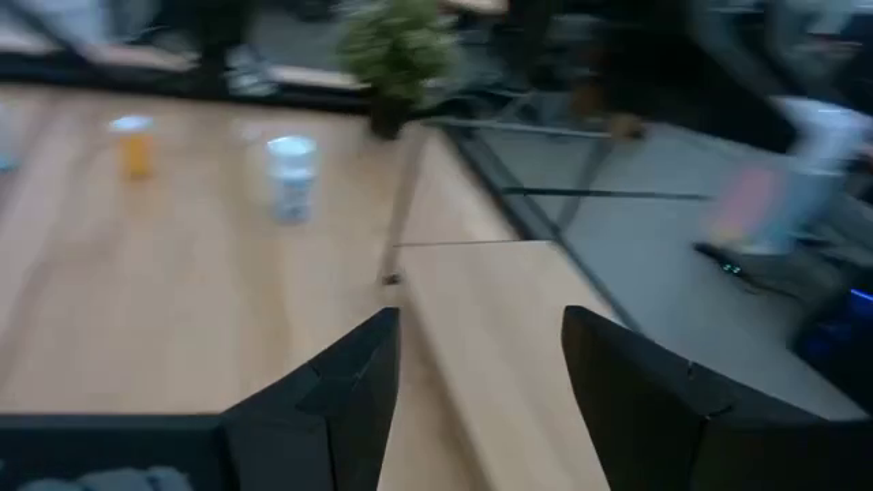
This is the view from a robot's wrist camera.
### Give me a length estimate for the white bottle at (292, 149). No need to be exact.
Probably 0.09 meters.

